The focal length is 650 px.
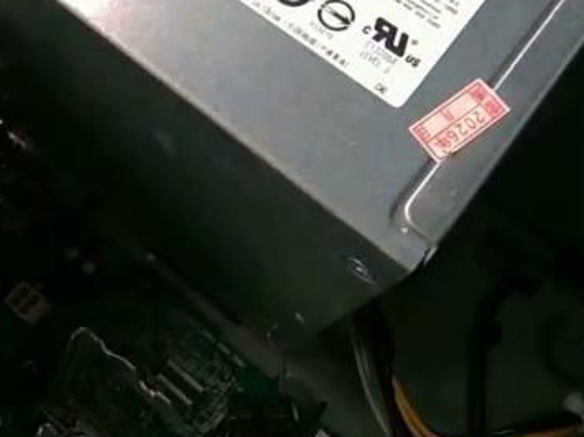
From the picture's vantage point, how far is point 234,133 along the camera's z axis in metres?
0.096

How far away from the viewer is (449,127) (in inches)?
3.94

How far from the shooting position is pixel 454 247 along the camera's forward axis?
256mm

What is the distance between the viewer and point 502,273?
25.5 centimetres

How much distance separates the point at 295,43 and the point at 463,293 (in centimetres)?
17.2

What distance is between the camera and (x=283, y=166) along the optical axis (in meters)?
0.095

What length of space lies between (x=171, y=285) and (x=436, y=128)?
15.0cm

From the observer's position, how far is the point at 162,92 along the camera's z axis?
10.0cm

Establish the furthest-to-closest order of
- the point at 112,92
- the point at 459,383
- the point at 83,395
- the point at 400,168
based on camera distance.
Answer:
the point at 459,383 > the point at 83,395 > the point at 112,92 > the point at 400,168

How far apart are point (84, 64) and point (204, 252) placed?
0.255ft

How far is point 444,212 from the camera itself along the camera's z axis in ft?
0.316

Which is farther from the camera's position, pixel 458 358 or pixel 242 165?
pixel 458 358

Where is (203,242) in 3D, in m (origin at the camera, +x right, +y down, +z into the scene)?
(-0.024, 0.006, 0.174)

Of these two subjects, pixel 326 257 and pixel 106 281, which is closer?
pixel 326 257

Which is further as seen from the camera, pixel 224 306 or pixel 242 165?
pixel 224 306

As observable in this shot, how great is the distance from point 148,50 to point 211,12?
1.2 centimetres

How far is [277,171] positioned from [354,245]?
1.6 cm

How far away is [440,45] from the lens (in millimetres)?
104

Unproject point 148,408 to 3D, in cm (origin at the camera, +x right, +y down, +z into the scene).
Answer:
(-4.8, 6.3, 21.5)

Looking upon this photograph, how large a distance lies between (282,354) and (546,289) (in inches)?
4.04

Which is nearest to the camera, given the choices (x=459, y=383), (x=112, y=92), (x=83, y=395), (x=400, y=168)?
(x=400, y=168)

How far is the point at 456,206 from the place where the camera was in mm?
97

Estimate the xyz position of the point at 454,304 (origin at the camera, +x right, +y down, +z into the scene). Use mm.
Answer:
(59, 31, 250)
